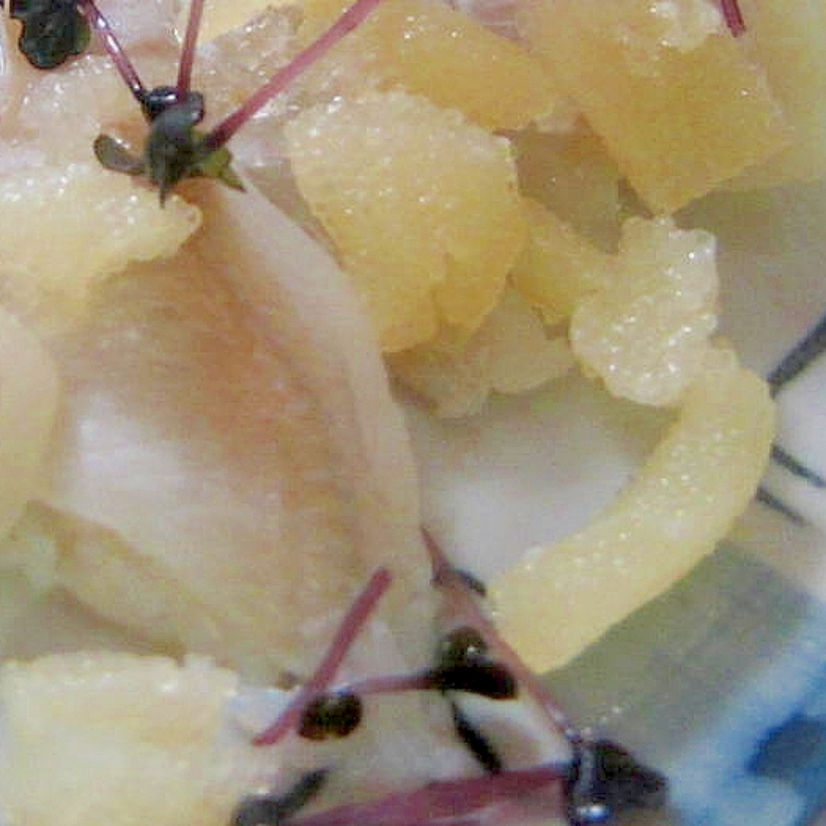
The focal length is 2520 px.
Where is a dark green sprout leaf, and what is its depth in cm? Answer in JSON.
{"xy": [172, 145], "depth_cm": 18.0}
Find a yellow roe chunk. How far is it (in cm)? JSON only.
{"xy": [644, 523], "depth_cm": 18.4}
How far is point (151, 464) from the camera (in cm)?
18.2
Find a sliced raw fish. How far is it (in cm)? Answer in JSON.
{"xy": [232, 447], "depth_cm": 18.3}
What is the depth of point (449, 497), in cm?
19.6
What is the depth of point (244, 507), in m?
0.18
